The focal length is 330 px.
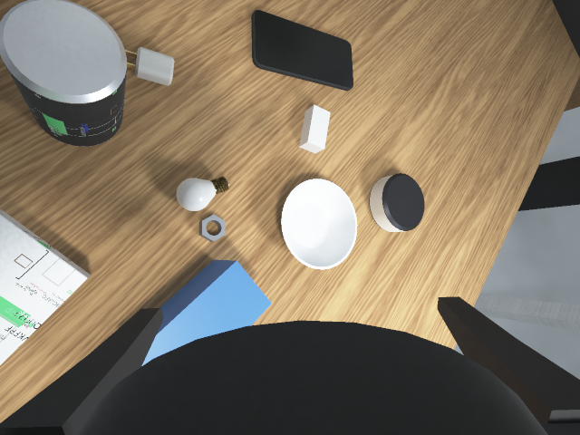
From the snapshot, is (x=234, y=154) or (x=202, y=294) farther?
(x=234, y=154)

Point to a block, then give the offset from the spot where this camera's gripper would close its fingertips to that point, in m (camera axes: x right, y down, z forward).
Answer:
[208,306], offset (-0.073, 0.046, 0.170)

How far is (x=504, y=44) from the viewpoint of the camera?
2.365 ft

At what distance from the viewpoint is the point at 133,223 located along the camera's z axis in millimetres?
330

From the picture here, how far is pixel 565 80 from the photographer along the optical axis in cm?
85.5

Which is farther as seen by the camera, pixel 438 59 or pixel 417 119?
pixel 438 59

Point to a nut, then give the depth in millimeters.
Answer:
(219, 225), 362 millimeters

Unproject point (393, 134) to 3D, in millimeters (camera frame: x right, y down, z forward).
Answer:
(167, -133, 524)

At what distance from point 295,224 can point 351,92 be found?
0.739ft

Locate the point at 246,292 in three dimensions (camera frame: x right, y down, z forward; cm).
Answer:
(-4.0, 6.9, 30.0)

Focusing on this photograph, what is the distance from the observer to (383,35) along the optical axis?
0.536m

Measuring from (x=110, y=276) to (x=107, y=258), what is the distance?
1.8cm

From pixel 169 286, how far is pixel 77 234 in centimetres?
9.9

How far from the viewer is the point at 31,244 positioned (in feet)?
0.821

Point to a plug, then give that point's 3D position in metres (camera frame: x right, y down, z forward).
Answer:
(152, 65), at (-0.141, -0.155, 0.334)

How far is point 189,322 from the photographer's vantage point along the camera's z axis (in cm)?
27.4

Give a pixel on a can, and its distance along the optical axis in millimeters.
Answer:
(66, 69), 220 millimeters

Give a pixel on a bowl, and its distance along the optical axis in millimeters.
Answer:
[319,224], 432 millimeters

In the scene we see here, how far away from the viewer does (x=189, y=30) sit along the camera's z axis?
378mm

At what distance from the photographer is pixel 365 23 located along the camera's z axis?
0.519 meters

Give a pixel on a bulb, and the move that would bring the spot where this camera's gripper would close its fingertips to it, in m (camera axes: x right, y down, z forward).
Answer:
(199, 192), offset (-0.094, -0.056, 0.217)

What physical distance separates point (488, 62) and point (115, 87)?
73.6 centimetres

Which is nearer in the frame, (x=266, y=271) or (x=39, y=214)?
(x=39, y=214)
